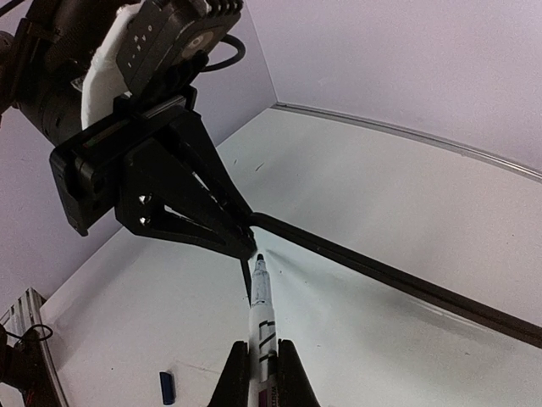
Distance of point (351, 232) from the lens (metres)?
0.38 metres
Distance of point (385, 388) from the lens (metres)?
0.23 metres
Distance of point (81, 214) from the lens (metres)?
0.13 metres
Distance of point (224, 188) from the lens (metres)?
0.15 metres
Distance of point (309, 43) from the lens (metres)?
0.56 metres
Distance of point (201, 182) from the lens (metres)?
0.15 metres
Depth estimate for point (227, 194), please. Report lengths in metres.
0.15 metres
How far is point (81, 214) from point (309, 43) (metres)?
0.58 metres
